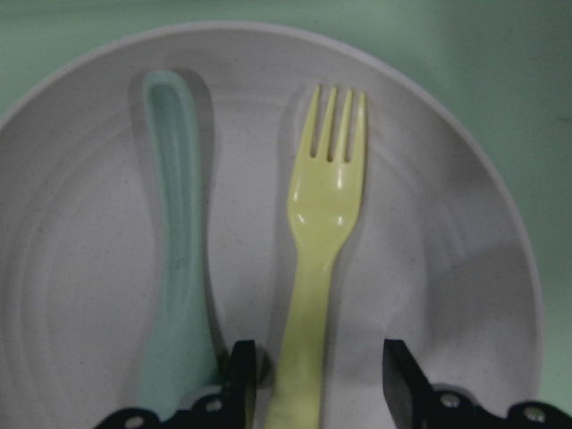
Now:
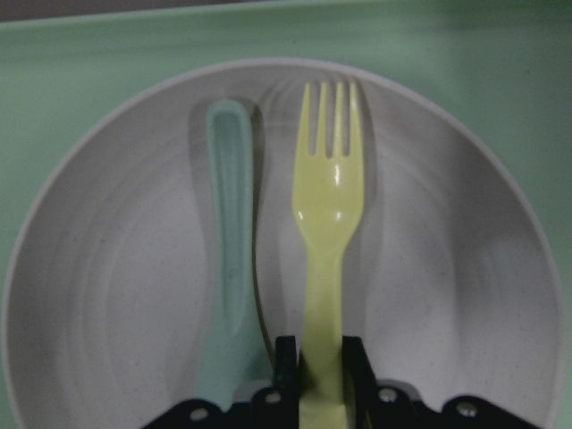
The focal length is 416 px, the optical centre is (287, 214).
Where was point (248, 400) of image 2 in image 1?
on the gripper
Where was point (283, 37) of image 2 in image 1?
[236, 3]
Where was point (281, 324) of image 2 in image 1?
[235, 318]
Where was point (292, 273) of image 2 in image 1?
[248, 263]
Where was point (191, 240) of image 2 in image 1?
[138, 228]
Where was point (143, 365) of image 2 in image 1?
[88, 364]
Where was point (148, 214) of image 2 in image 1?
[90, 199]
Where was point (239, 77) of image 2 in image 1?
[180, 44]
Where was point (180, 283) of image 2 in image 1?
[127, 274]
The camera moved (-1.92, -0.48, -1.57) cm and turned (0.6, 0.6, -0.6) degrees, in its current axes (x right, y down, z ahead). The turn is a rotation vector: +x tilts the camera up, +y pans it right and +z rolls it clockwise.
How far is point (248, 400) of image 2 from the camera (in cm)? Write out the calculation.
In image 1: it moves with the camera, so can't triangulate
Depth ≈ 11.5 cm
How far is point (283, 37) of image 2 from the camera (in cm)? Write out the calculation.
In image 1: (236, 3)
Lens distortion: small
Without the rotation = (236, 3) rotated by (-0.6, -0.6, 0.6) degrees = (234, 8)
Disparity in x = 234 - 283 = -49 px
Pixels from centre = 234 - 287 = -53 px
Depth = (focal length · move right - pixels from centre · move ahead) / disparity = (416 · (-1.92) - (-53) · (-1.57)) / (-49) = (-798.72 - 83.21) / (-49) = -881.93 / (-49) = 18.0 cm
